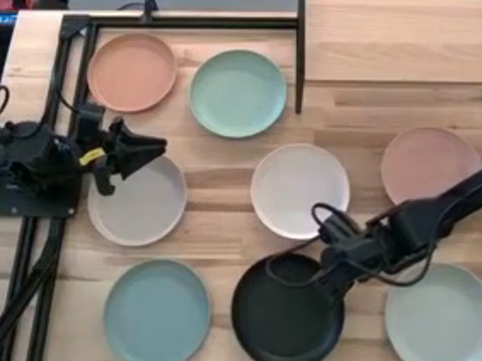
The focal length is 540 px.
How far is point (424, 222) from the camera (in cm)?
73.7
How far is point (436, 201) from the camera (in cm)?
73.3
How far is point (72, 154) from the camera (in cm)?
84.4
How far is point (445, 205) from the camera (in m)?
0.725
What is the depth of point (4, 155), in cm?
84.6
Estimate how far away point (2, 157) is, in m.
0.844
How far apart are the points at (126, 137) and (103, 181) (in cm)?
11.4
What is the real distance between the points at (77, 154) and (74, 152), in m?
0.006
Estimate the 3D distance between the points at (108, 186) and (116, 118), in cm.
17.1
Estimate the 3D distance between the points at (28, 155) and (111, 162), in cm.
11.8
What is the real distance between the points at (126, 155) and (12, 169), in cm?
16.8
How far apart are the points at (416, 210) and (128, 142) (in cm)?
46.8
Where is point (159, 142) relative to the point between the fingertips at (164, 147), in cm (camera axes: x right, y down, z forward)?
-1.0, -0.8, 0.8
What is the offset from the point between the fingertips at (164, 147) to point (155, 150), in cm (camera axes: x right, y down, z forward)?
-0.9, 0.4, -2.0
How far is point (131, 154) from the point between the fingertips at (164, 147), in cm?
5.6
